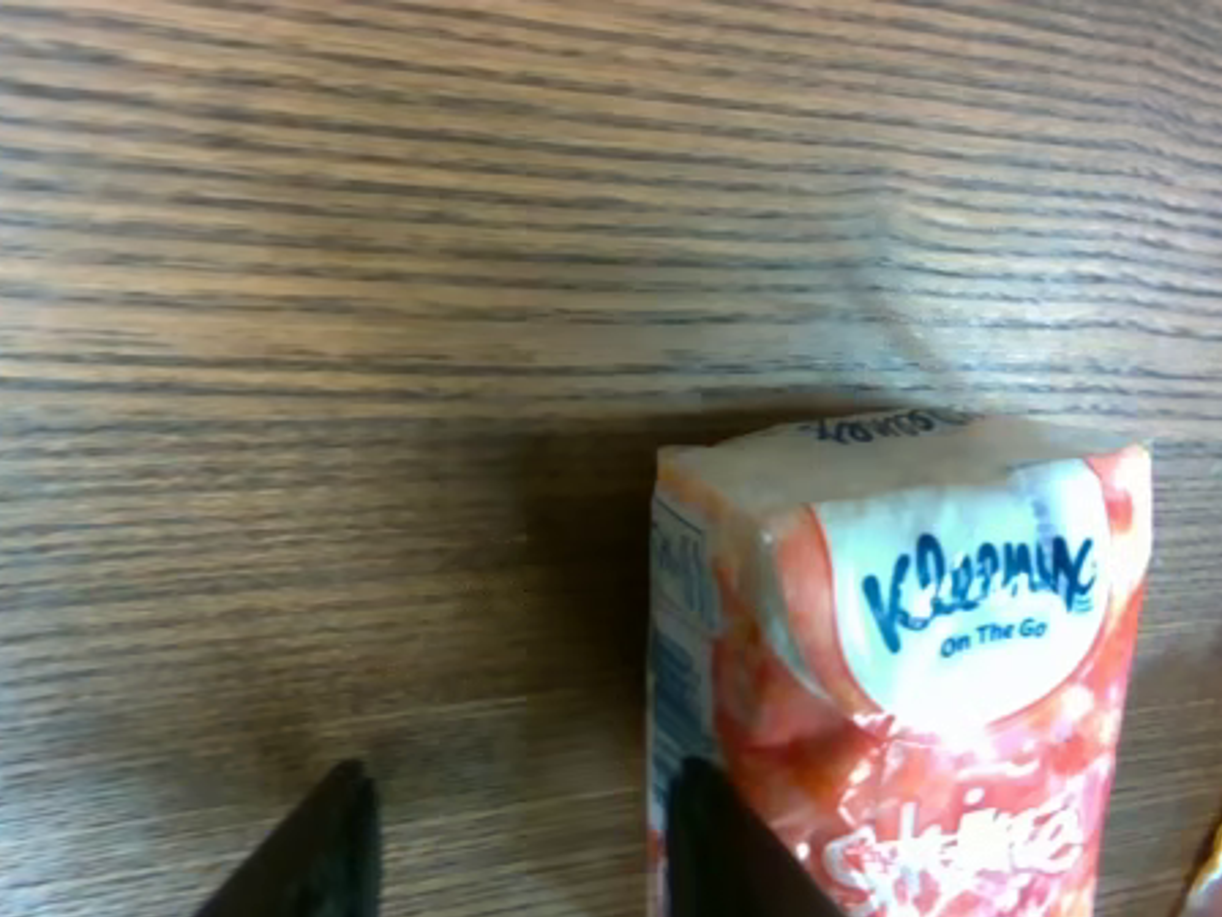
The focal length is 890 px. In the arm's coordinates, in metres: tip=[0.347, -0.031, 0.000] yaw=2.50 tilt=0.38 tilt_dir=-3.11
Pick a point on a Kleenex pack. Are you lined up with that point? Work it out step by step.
Kleenex pack: at (909, 680)
Where the gripper would land: (485, 744)
Offset right in the picture: about 0.034 m
Offset up in the picture: about 0.018 m
Picture right, in the arm's axes = (cos(yaw), sin(yaw)) = (cos(2.50), sin(2.50)) = (-0.801, 0.598)
Picture up, in the arm's axes = (-sin(yaw), cos(yaw)) = (-0.598, -0.801)
Move = offset right * picture right + offset up * picture up = 0.034 * (-0.801, 0.598) + 0.018 * (-0.598, -0.801) = (-0.038, 0.006) m
Goal = tip + move = (0.347, -0.031) + (-0.038, 0.006) = (0.309, -0.025) m
Distance to move = sqrt((-0.038)^2 + 0.006^2) = 0.038 m
Lined up (within 0.02 m)? 0.038 >= 0.02, so no
